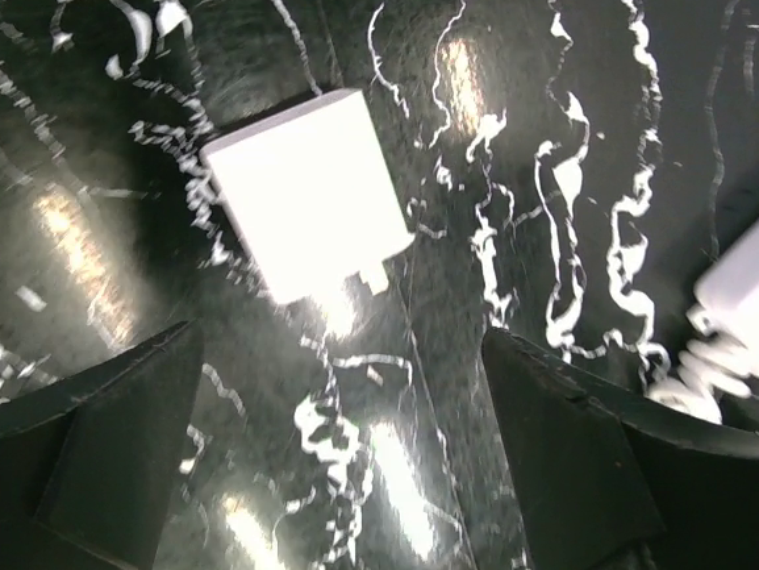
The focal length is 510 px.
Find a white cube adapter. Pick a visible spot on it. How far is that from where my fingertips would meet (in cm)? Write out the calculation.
Where the fingertips would meet: pixel (343, 341), depth ≈ 14.9 cm
White cube adapter: pixel (307, 191), depth ≈ 16.5 cm
Ahead = object depth - fingertip depth = 16.5 - 14.9 = 1.6 cm
Right of the fingertips ≈ -1.2 cm
Down from the fingertips ≈ -4.6 cm
Total distance = √(ahead² + right² + down²) = √(1.6² + (-1.2)² + (-4.6)²) = 5.0 cm
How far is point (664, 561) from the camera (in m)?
0.07
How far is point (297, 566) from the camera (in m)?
0.26
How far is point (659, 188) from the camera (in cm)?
24.5
